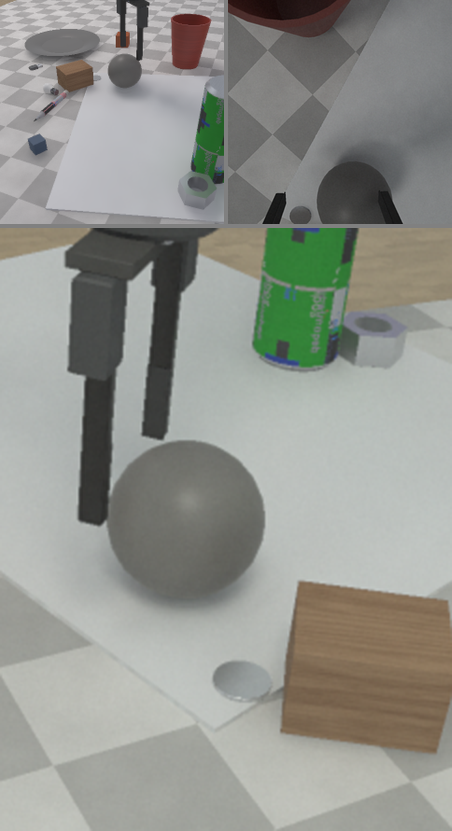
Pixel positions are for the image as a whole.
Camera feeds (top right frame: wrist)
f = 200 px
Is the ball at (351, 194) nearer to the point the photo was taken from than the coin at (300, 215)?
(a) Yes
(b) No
a
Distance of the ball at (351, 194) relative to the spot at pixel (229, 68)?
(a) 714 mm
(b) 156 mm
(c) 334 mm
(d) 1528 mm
b
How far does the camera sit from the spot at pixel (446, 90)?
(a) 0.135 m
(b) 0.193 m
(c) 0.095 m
b
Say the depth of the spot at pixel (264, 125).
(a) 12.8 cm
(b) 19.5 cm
b
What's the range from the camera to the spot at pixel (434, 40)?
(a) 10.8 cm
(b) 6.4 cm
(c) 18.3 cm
c
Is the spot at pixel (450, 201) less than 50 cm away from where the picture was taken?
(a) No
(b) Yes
b
